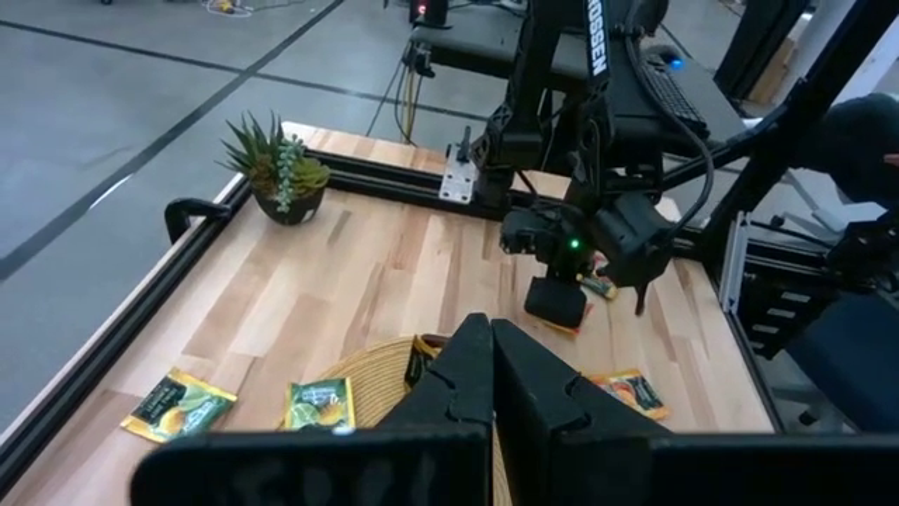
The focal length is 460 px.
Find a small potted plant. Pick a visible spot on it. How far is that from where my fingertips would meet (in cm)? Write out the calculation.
Where the fingertips would meet: at (495, 336), depth: about 11.0 cm
Small potted plant: at (288, 176), depth: about 60.5 cm
Ahead = object depth - fingertip depth = 60.5 - 11.0 = 49.5 cm
Right of the fingertips: about -23.0 cm
Down from the fingertips: about -12.7 cm
Straight-line distance = sqrt(ahead^2 + right^2 + down^2) = sqrt(49.5^2 + (-23.0)^2 + (-12.7)^2) = 56.0 cm
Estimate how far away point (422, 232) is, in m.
0.688
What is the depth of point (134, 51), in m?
2.925
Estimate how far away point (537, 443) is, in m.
0.068
